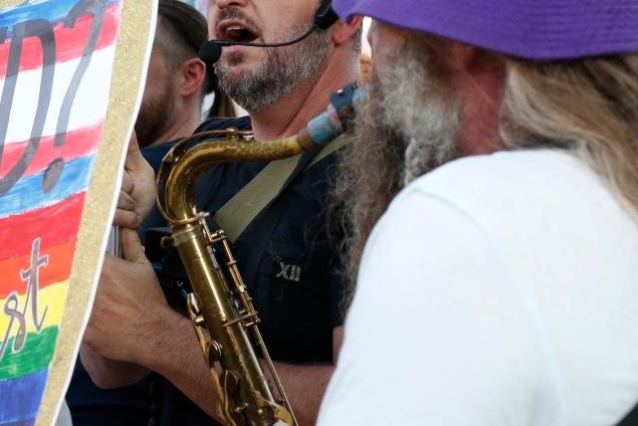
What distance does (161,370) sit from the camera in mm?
2126

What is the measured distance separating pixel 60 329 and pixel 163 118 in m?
2.26

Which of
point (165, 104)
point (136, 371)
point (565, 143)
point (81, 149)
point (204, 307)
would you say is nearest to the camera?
point (565, 143)

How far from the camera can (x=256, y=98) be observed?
2.60 m

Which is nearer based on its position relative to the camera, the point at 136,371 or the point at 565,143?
the point at 565,143

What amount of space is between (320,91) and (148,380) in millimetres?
713

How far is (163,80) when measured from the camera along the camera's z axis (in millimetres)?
3705

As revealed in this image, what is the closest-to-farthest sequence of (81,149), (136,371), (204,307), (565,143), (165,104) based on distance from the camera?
(565,143) < (81,149) < (204,307) < (136,371) < (165,104)

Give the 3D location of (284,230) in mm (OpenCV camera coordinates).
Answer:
(-63, 32, 2270)

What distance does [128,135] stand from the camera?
1.49 metres

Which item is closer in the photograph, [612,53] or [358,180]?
[612,53]

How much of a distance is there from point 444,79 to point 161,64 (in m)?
2.39

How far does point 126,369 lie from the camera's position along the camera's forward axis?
2437 millimetres

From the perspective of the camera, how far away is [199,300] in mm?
2014

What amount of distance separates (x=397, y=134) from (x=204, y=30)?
2.38m

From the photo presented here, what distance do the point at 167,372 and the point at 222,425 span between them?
0.75ft

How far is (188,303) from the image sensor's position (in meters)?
2.03

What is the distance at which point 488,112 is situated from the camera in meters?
1.38

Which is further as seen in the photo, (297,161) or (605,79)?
(297,161)

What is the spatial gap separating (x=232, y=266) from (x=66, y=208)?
0.54 m

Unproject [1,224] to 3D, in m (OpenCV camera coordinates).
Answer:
(-0.43, 0.02, 1.63)

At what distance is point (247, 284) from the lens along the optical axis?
224cm

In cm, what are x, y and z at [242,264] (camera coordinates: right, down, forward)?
(-14, 9, 226)
